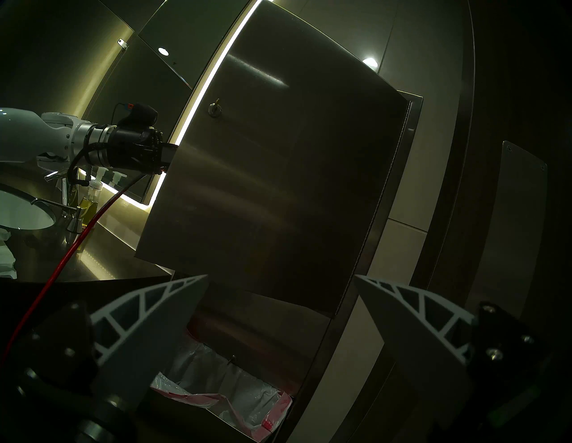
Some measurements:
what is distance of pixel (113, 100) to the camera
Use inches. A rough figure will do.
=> 30
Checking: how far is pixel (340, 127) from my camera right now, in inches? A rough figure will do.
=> 16
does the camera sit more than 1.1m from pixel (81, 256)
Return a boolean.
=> false
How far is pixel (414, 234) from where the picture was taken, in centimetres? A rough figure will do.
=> 42
